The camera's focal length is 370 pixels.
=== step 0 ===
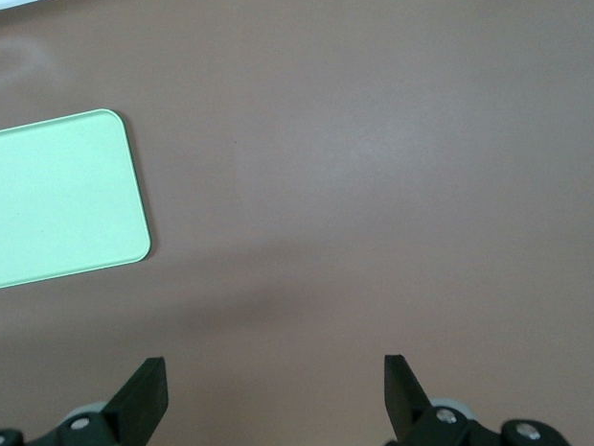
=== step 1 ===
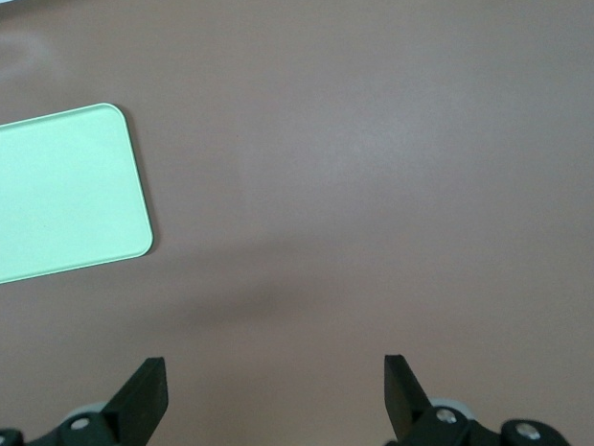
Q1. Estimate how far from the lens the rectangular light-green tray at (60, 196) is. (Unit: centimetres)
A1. 64.8

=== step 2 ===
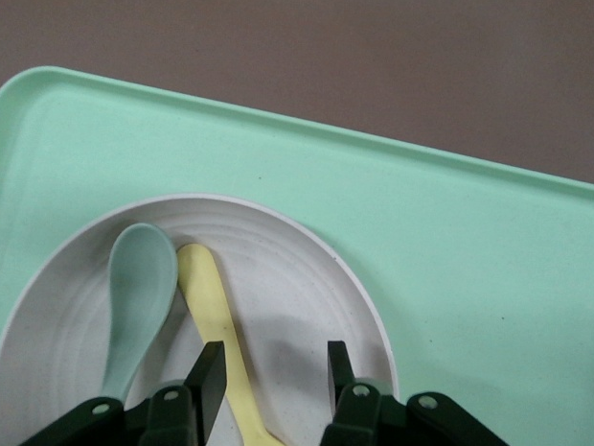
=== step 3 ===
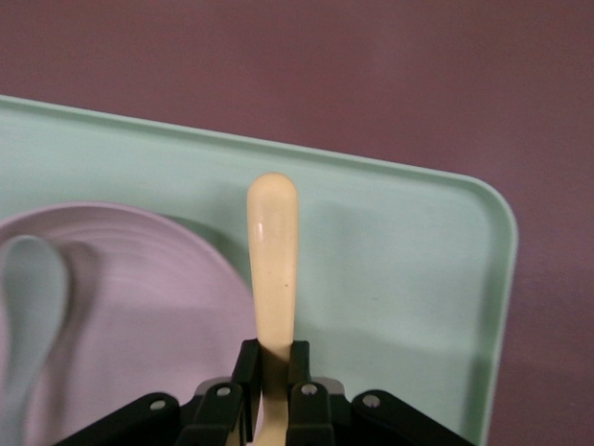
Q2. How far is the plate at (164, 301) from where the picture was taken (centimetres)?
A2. 21.3

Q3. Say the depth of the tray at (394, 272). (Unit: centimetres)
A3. 21.3

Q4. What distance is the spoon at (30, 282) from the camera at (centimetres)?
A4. 19.8

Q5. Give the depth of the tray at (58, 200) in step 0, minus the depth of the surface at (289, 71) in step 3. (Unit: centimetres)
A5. 42.6

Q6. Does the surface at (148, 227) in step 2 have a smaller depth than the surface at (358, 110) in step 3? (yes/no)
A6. yes

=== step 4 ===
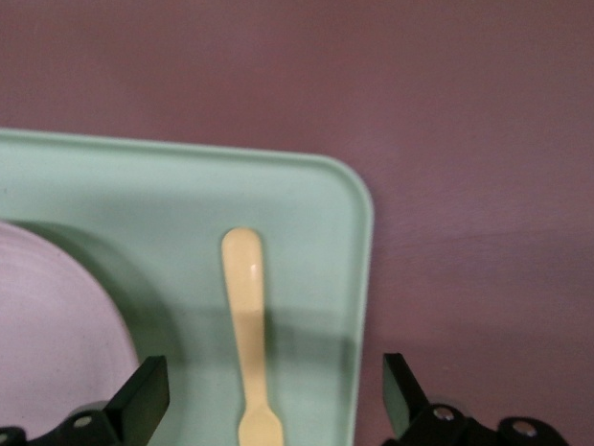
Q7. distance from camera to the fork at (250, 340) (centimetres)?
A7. 21.1

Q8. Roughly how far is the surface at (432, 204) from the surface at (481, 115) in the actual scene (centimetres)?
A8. 6.0

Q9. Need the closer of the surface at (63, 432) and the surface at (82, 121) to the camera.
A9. surface at (63, 432)

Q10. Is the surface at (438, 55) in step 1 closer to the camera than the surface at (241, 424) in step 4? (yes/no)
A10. no

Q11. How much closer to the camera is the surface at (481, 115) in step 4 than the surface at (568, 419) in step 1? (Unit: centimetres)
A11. 42.9

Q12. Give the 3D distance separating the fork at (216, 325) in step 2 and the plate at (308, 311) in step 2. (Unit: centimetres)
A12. 4.8

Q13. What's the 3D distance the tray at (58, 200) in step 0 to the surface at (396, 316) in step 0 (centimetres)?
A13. 62.4

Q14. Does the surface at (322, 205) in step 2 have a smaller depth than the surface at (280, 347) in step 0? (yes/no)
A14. yes

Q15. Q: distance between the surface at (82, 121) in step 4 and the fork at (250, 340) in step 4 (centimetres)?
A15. 16.0

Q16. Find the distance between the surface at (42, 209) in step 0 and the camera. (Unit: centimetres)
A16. 65.0

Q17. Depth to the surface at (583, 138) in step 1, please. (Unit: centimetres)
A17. 59.5

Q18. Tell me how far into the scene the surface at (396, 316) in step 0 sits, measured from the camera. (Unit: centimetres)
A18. 64.4

